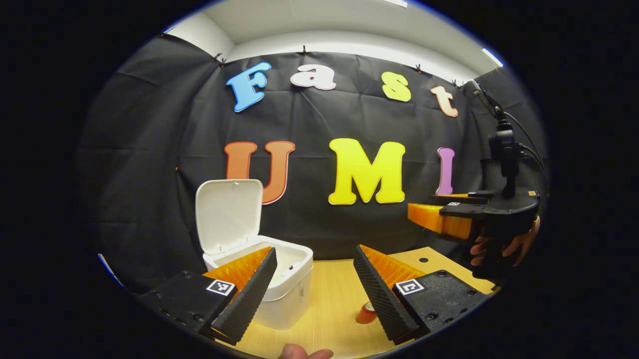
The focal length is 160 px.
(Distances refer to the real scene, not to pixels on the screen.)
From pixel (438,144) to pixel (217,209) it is 0.926 meters.
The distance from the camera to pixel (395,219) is 0.627 meters.
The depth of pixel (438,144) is 0.622 meters.
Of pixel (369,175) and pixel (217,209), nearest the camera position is pixel (217,209).
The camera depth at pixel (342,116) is 0.625 meters.
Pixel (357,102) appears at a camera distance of 0.631 meters.
